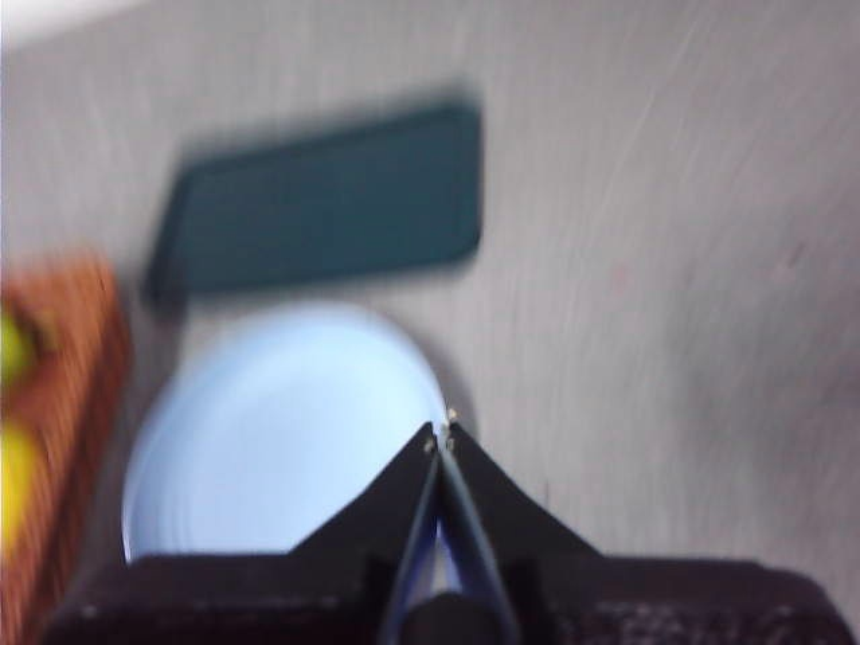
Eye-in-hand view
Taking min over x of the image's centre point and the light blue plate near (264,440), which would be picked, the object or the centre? The object.
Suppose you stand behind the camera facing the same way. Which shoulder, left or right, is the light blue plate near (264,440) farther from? Right.
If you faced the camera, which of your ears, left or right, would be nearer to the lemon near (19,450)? Right.
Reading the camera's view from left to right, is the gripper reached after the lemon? Yes.
